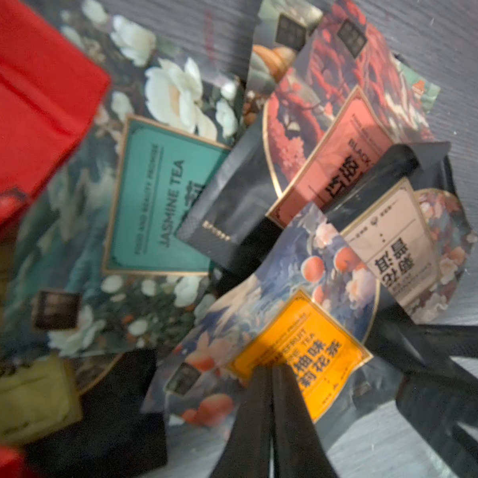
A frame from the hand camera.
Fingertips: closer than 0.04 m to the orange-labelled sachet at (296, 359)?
Yes.

